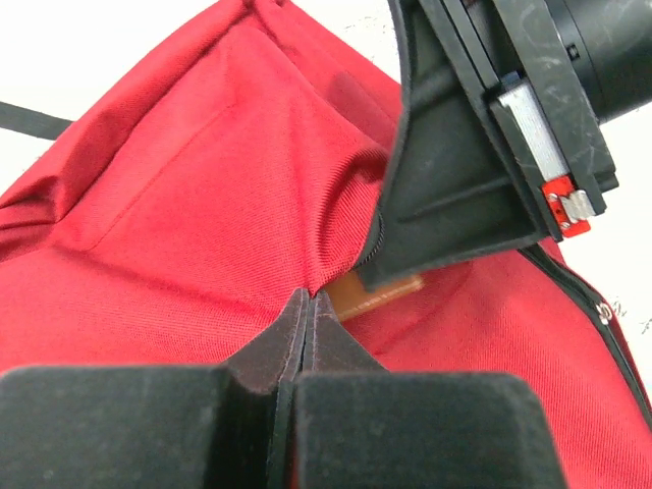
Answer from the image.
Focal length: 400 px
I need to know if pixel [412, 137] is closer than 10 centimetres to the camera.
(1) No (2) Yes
(1) No
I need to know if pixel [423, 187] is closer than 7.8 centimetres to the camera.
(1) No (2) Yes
(1) No
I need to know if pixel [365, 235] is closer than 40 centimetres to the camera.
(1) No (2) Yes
(2) Yes
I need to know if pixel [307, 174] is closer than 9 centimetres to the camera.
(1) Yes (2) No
(2) No
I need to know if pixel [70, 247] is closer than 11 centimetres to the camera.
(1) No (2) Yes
(1) No
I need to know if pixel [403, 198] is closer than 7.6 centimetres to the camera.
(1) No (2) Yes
(1) No
